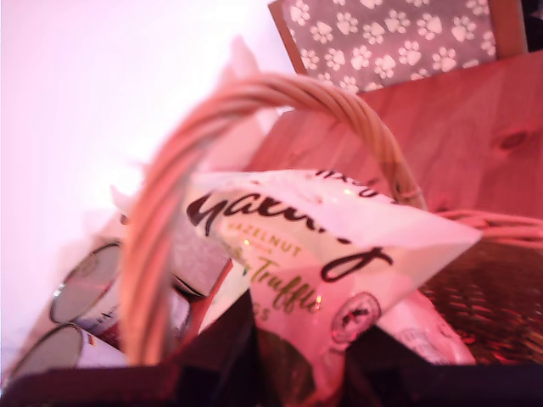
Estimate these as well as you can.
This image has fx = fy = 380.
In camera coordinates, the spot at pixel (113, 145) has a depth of 48.0 cm.
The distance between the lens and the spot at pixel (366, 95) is 59.3 cm.
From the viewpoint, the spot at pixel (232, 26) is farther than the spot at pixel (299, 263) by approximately 50.8 cm.
